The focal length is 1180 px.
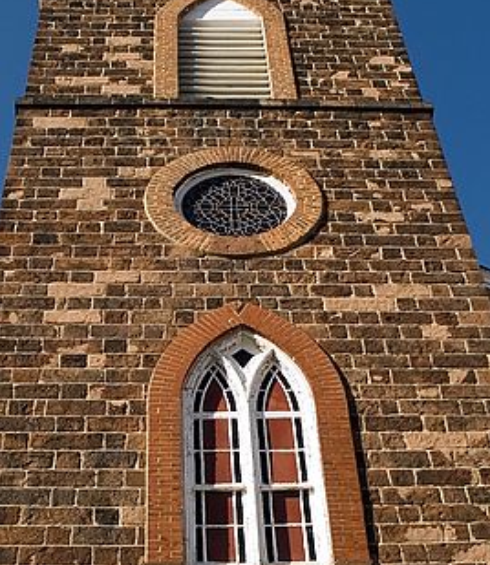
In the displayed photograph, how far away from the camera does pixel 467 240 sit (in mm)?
11570

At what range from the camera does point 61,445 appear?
9.42 meters

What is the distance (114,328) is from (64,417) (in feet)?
3.66

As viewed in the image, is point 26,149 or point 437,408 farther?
point 26,149

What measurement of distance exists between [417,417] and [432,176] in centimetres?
347

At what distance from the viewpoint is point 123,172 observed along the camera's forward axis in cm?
1228

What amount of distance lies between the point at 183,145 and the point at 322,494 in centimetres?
489

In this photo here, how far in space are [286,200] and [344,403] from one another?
295 cm

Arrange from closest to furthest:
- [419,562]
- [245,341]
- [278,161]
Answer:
[419,562]
[245,341]
[278,161]

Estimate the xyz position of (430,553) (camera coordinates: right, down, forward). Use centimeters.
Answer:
(139, 203, 876)

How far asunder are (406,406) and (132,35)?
686 cm

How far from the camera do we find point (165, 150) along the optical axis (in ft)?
41.3

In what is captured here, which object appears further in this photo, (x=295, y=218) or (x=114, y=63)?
(x=114, y=63)

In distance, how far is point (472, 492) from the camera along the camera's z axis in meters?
9.19

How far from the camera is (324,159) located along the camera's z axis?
12564mm

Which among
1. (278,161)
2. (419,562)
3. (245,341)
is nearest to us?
(419,562)

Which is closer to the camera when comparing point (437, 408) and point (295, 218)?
point (437, 408)

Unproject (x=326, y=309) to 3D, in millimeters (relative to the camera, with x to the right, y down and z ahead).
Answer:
(742, 250, 10717)

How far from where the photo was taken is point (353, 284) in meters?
11.0

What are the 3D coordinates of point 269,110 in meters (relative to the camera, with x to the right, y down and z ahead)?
(0.28, -1.92, 13.24)

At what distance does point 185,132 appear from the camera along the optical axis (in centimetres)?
1289

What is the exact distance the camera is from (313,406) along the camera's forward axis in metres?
9.79

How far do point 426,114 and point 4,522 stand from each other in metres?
6.93
